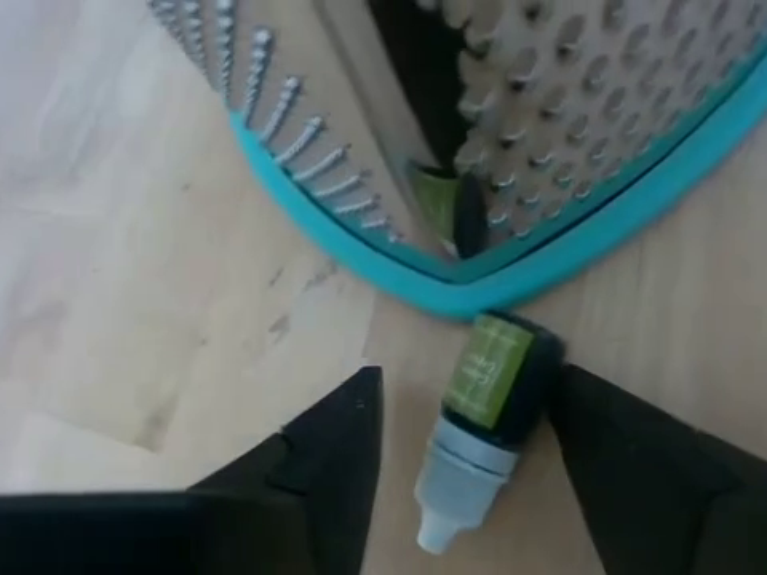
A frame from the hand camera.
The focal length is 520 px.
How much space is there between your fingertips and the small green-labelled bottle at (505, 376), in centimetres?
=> 2.4 centimetres.
